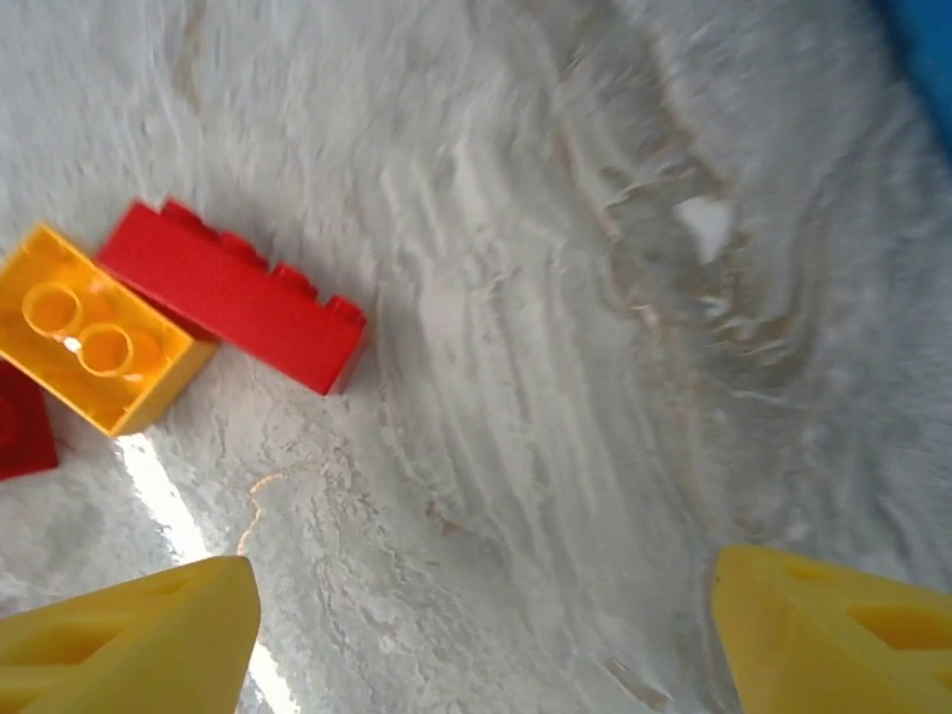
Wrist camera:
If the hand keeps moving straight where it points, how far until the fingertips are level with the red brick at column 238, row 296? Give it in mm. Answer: 64 mm along the approach axis.
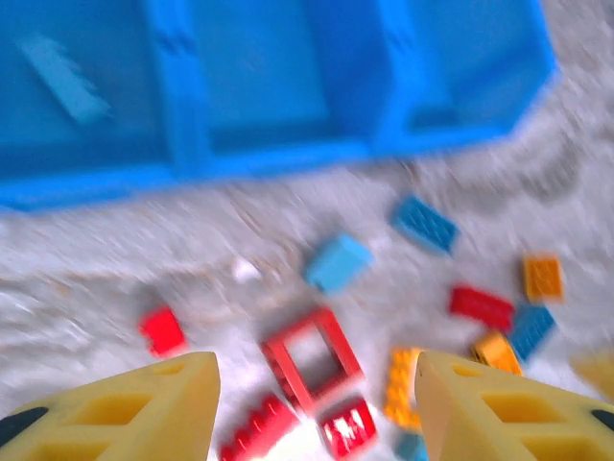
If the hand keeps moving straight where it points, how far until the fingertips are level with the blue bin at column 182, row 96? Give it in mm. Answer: 151 mm along the approach axis.
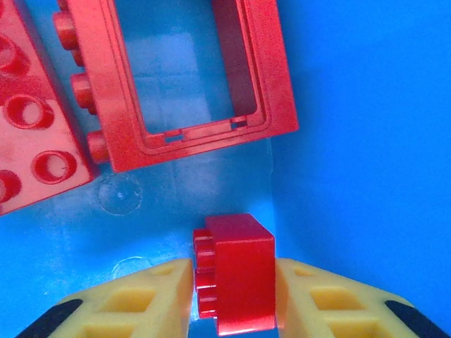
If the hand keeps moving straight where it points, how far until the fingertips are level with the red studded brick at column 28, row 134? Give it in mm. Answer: 5 mm along the approach axis.
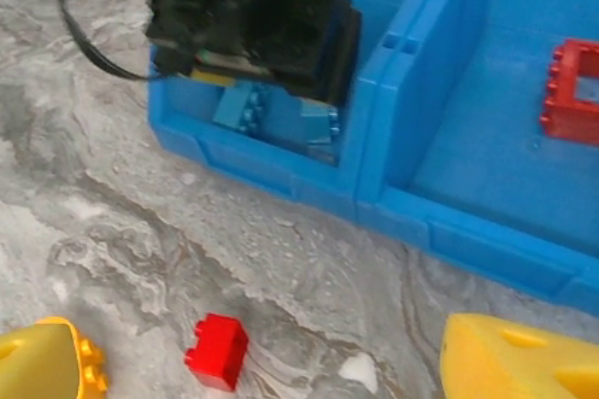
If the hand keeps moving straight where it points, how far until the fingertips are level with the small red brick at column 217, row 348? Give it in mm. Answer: 148 mm along the approach axis.
